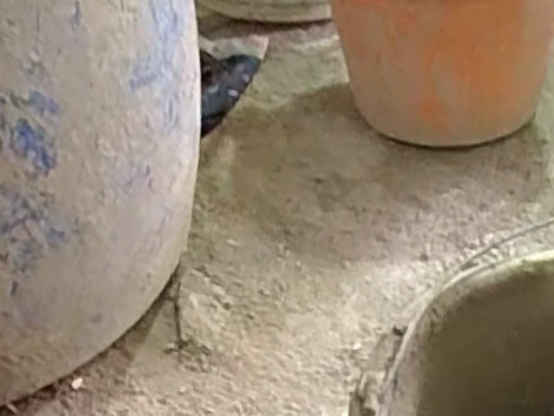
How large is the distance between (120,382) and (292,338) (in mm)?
135

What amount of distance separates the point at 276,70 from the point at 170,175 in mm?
389

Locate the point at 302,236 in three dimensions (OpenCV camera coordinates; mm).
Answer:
(23, 26, 715)

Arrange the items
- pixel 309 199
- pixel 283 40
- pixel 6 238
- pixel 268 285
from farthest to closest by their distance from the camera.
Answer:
1. pixel 283 40
2. pixel 309 199
3. pixel 268 285
4. pixel 6 238

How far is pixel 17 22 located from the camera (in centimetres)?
43.0

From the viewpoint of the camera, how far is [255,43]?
36.94 inches

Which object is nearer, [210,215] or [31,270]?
[31,270]

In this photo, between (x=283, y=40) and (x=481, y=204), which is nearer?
(x=481, y=204)

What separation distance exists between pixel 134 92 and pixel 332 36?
461 mm

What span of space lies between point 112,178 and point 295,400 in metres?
0.209

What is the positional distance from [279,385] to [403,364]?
0.203 m

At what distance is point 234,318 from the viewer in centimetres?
65.5

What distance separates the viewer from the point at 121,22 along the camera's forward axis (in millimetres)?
479

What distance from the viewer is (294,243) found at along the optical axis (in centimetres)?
71.2

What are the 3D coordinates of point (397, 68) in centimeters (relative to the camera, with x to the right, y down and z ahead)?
(11.6, -13.3, 77.0)

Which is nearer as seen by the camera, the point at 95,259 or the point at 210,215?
the point at 95,259

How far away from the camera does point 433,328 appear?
0.436 metres

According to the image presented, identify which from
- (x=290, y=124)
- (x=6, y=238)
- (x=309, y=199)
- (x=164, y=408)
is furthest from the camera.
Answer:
(x=290, y=124)

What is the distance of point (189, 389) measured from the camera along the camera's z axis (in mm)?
611

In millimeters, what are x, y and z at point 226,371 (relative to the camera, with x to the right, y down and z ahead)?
(-38, 126, 618)

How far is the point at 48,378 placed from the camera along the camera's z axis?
0.610 meters

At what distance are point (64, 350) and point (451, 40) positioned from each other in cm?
43.7

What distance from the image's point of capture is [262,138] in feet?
2.719
